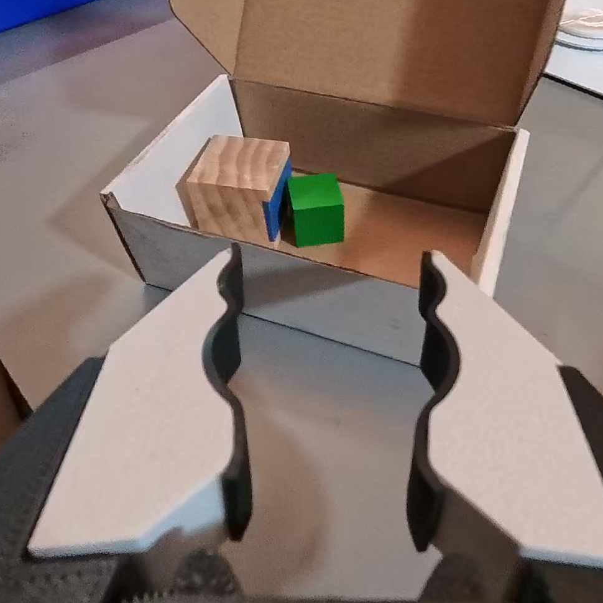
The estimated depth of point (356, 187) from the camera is 28.2 cm.
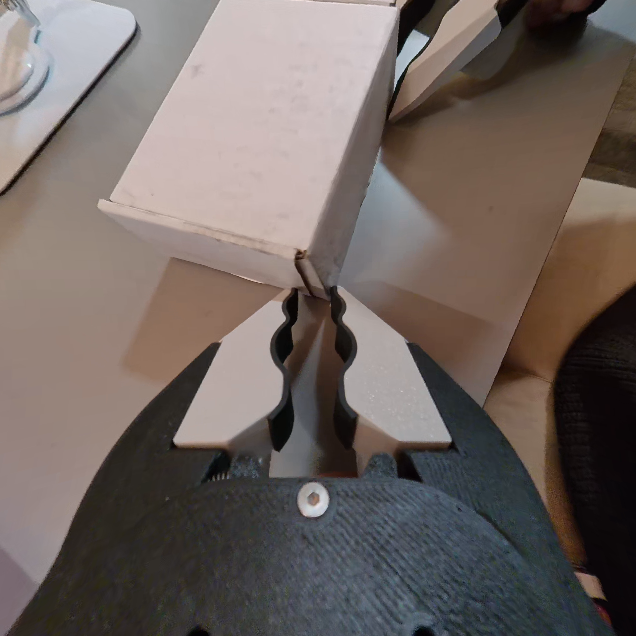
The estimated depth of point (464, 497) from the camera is 5.4 cm.
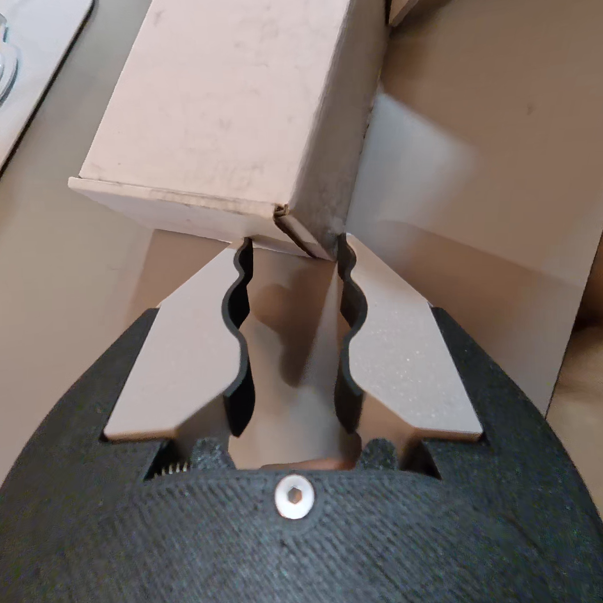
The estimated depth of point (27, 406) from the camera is 19.9 cm.
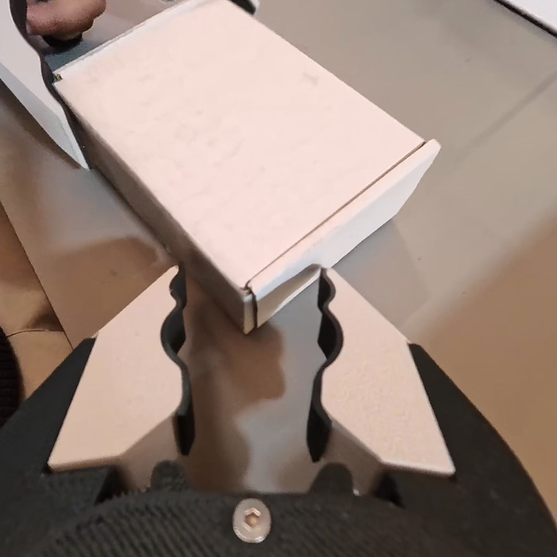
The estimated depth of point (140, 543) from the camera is 4.4 cm.
